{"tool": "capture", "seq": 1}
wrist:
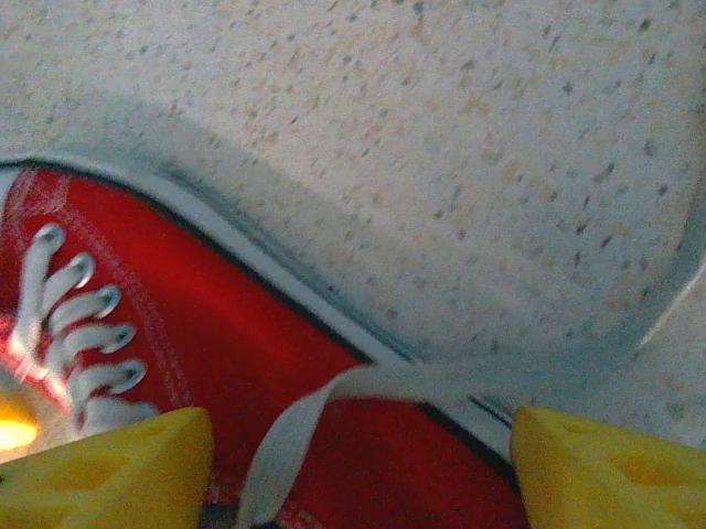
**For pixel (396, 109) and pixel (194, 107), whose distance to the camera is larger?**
pixel (194, 107)

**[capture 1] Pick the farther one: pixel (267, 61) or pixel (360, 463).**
pixel (267, 61)

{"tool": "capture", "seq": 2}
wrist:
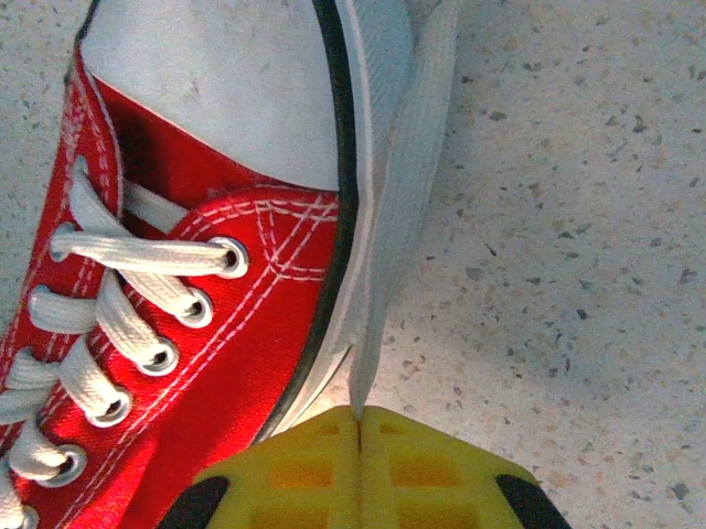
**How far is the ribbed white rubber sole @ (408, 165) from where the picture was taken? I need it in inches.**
approx. 4.0 in

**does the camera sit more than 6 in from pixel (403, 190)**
nope

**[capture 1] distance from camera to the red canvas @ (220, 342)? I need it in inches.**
approx. 4.7 in

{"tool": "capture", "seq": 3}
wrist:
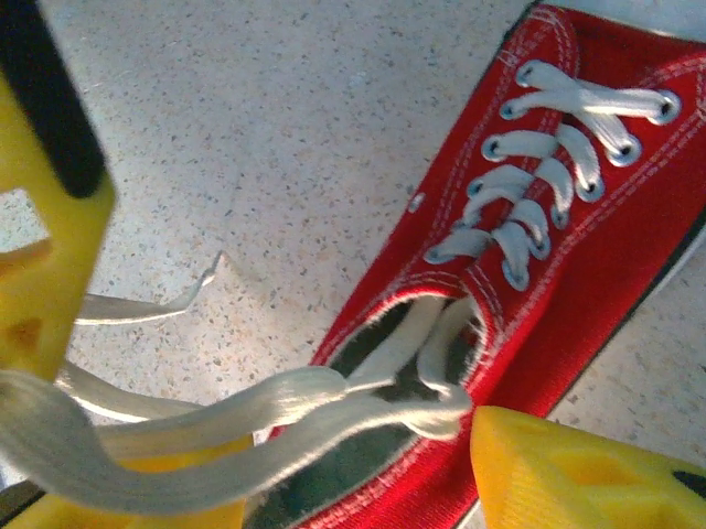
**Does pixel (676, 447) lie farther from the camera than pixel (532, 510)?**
yep

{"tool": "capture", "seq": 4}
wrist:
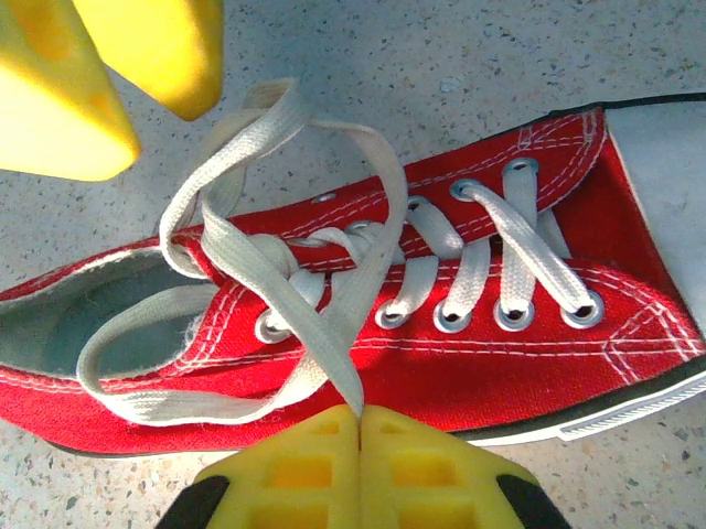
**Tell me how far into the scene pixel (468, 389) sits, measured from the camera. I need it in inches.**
approx. 4.4 in

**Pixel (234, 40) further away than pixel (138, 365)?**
yep

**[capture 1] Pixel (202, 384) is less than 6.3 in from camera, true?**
yep

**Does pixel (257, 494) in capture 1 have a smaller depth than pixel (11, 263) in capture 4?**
yep

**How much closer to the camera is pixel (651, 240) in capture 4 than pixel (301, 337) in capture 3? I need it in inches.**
3.5 in

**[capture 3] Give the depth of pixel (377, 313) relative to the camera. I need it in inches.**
approx. 4.5 in

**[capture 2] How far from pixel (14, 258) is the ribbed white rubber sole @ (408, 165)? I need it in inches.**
approx. 6.4 in

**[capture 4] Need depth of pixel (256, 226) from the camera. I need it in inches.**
approx. 4.6 in

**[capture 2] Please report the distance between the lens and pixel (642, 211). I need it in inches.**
approx. 3.9 in

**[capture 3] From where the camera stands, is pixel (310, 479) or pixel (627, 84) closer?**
pixel (310, 479)

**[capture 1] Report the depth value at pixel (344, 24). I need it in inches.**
approx. 5.1 in

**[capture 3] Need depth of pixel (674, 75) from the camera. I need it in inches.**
approx. 5.0 in

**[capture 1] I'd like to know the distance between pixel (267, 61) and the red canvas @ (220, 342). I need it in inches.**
approx. 3.6 in

